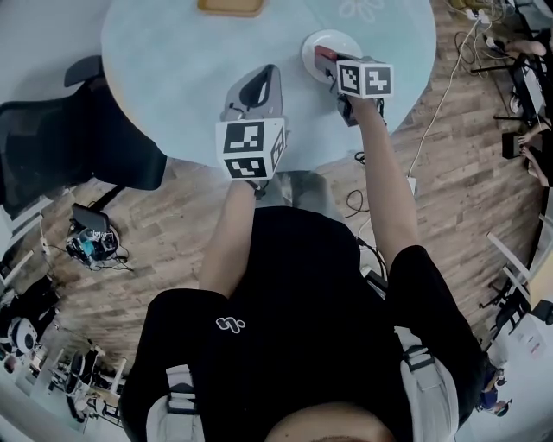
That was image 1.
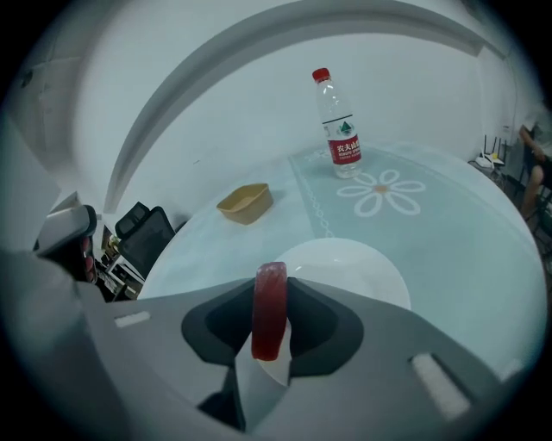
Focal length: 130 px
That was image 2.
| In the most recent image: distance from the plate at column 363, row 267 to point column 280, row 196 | 25.2 cm |
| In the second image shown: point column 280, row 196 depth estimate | 33.4 cm |
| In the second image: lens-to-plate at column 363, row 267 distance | 12.4 cm |
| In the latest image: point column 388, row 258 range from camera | 11.3 cm |
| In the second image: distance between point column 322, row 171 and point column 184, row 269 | 44.3 cm |
